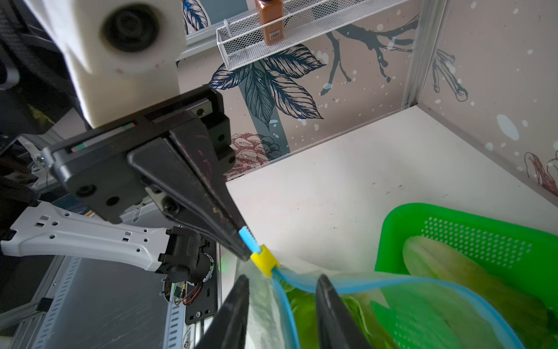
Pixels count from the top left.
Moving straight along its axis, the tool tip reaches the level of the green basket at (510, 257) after 17.0cm.
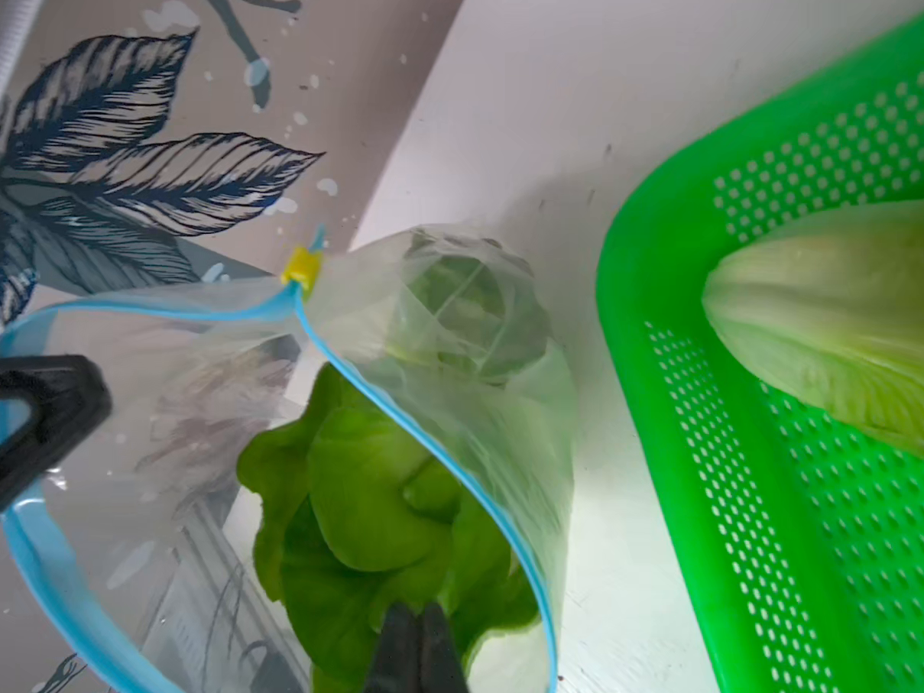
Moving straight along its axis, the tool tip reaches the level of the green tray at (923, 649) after 8.8cm.
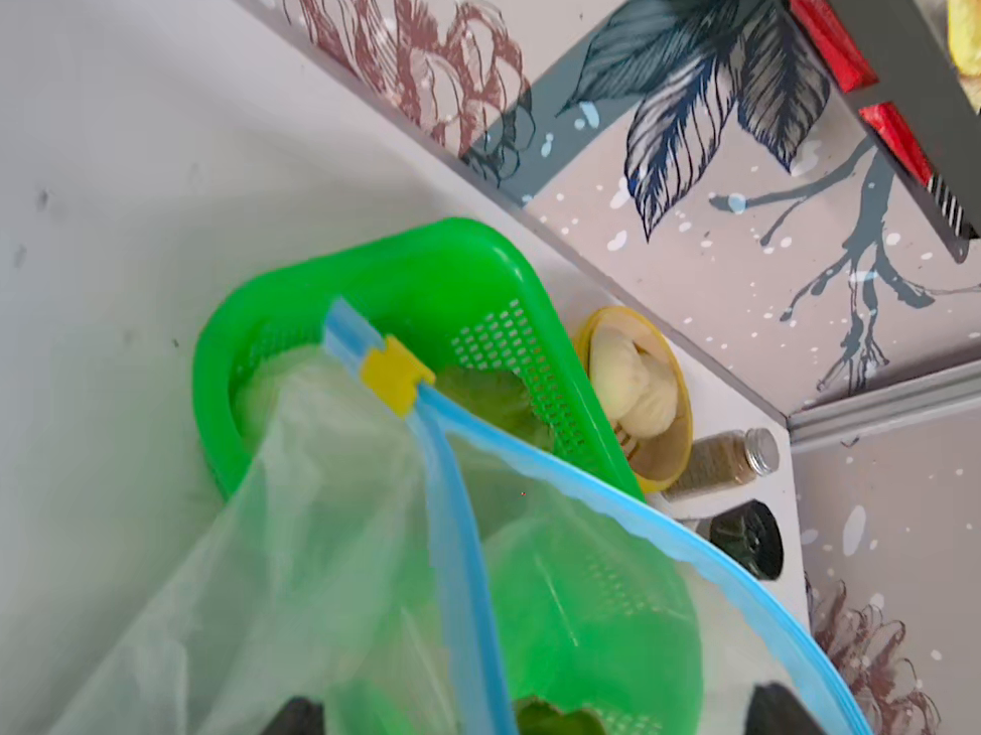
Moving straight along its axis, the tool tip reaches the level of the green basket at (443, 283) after 39.7cm.
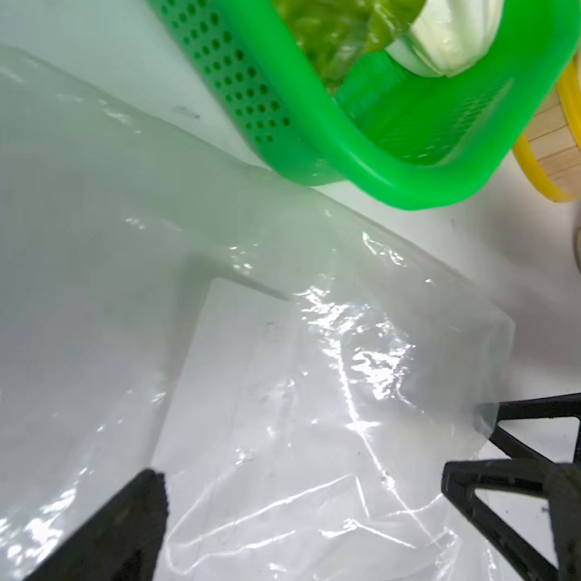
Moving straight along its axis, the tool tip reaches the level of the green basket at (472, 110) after 16.5cm.
